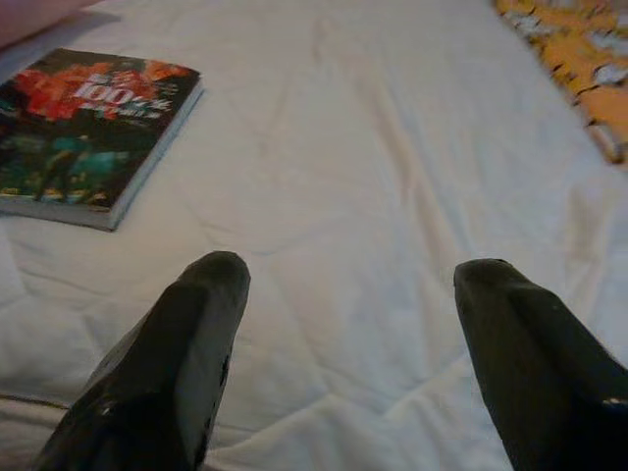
viewer distance to the book at <87, 133> (cm): 32.3
lens-to-surface at <564, 248> distance (cm): 32.0
relative depth the surface at <468, 204> wrt the surface at <346, 298> (cm): 7.2
camera depth of the surface at <137, 150> (cm): 31.7
the surface at <157, 197> camera range (cm): 30.0
